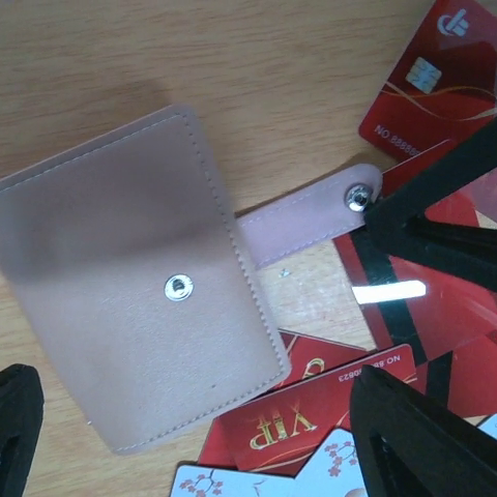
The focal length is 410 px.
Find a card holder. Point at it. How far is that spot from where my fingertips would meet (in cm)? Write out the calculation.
Where the fingertips would meet: at (196, 389), depth ≈ 9.5 cm
Card holder: at (112, 238), depth ≈ 12.5 cm
Ahead = object depth - fingertip depth = 12.5 - 9.5 = 3.0 cm
Right of the fingertips ≈ -2.6 cm
Down from the fingertips ≈ -3.6 cm
Distance = √(ahead² + right² + down²) = √(3.0² + (-2.6)² + (-3.6)²) = 5.4 cm
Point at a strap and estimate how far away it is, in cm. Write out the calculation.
Location: (313, 214)
Opposite edges: (304, 187), (326, 239)
Span in pixels = √((326 - 304)² + (239 - 187)²) = 56 px
Actual span ≈ 2.1 cm
Distance = focal length · actual span / span in pixels = 410 · 2.1 / 56 = 15.4 cm
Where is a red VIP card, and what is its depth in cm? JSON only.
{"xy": [278, 429], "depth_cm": 17.3}
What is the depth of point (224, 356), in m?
0.142
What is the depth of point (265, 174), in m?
0.141
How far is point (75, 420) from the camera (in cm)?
16.2
